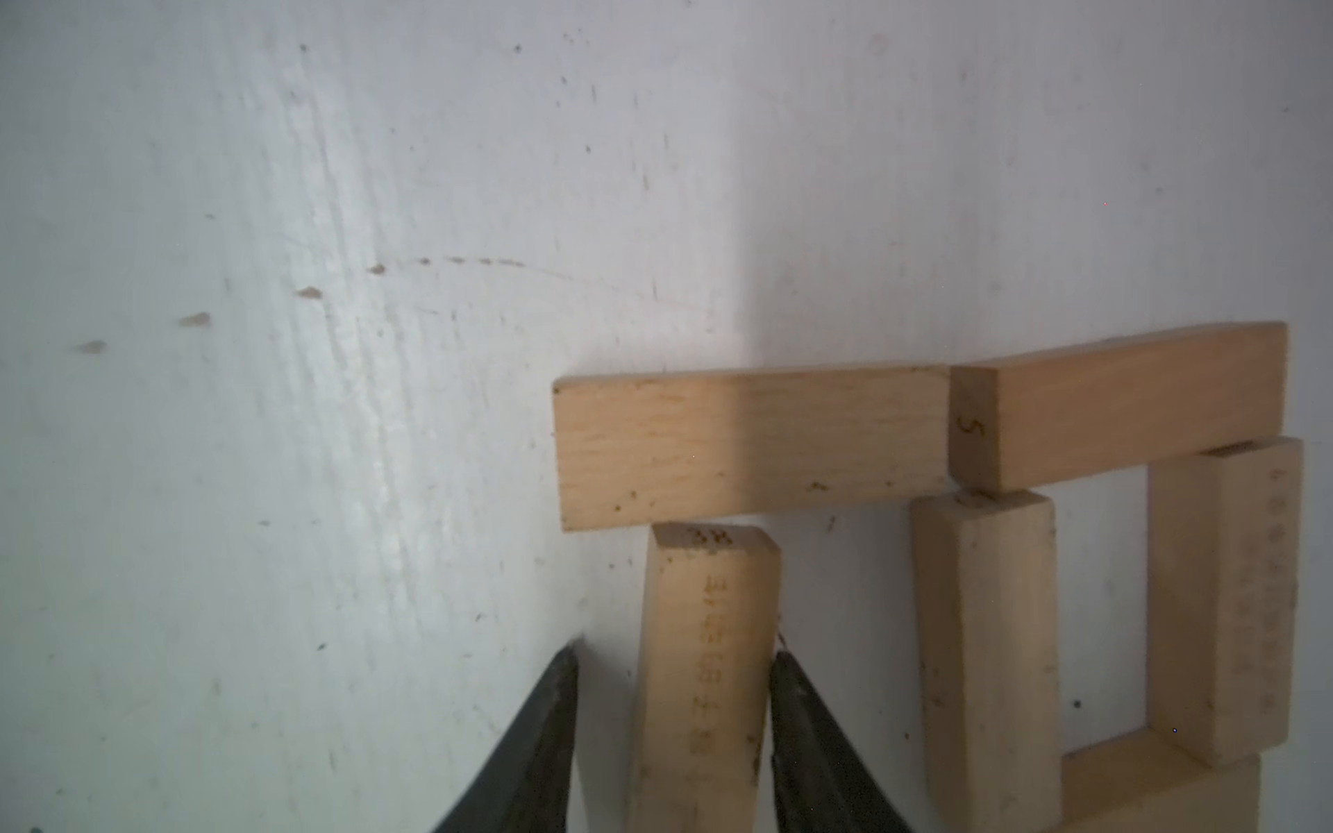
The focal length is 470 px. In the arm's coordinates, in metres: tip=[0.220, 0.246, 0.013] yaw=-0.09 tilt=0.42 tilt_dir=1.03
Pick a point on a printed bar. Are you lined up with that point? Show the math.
Printed bar: at (704, 577)
Where the gripper would land: (666, 682)
Offset right in the picture ≈ 0.005 m
Offset up in the picture ≈ 0.025 m
Picture right, in the arm's axes = (cos(yaw), sin(yaw)) = (cos(-0.09), sin(-0.09)) = (0.996, -0.090)
Picture up, in the arm's axes = (-sin(yaw), cos(yaw)) = (0.090, 0.996)
Move = offset right × picture right + offset up × picture up = 0.005 × (0.996, -0.090) + 0.025 × (0.090, 0.996) = (0.007, 0.024) m
New position = tip + move = (0.220, 0.246) + (0.007, 0.024) = (0.227, 0.270) m
Distance to move = √(0.007² + 0.024²) = 0.025 m
Lined up (within 0.02 m)? 0.025 ≥ 0.02, so no
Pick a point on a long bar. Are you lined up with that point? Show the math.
Long bar: at (750, 447)
Where the gripper would land: (666, 682)
Offset right in the picture ≈ 0.014 m
Offset up in the picture ≈ 0.046 m
Picture right, in the arm's axes = (cos(yaw), sin(yaw)) = (cos(-0.09), sin(-0.09)) = (0.996, -0.090)
Picture up, in the arm's axes = (-sin(yaw), cos(yaw)) = (0.090, 0.996)
Move = offset right × picture right + offset up × picture up = 0.014 × (0.996, -0.090) + 0.046 × (0.090, 0.996) = (0.018, 0.045) m
New position = tip + move = (0.220, 0.246) + (0.018, 0.045) = (0.238, 0.291) m
Distance to move = √(0.018² + 0.045²) = 0.048 m
Lined up (within 0.02 m)? 0.048 ≥ 0.02, so no
